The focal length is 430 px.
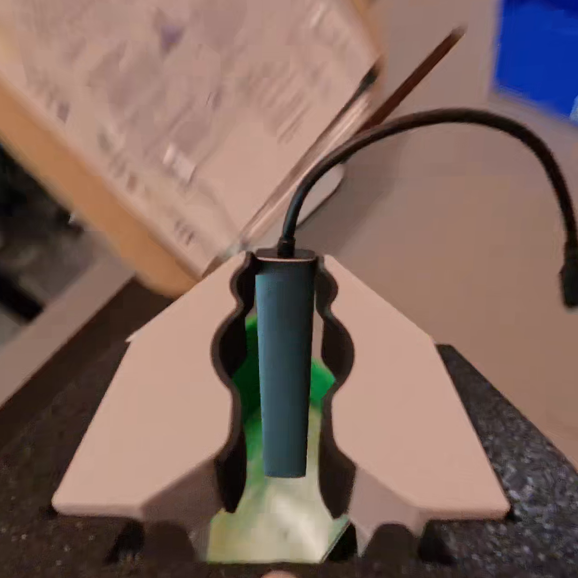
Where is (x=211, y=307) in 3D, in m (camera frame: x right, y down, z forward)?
(-0.019, 0.005, 0.107)

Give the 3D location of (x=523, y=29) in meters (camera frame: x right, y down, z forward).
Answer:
(0.248, -0.273, 0.473)

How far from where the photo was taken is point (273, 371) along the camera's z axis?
15.3cm

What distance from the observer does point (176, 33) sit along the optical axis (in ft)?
1.08

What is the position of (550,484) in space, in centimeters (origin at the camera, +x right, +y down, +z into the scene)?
(4.1, 3.1, 6.7)

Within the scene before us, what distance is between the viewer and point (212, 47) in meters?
0.35

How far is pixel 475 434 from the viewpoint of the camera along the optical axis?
0.245 feet

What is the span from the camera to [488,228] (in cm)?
45.5

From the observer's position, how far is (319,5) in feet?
1.32

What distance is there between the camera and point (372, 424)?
2.99 inches

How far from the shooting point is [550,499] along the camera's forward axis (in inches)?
2.53

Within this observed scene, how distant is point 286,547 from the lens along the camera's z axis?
33.5 cm
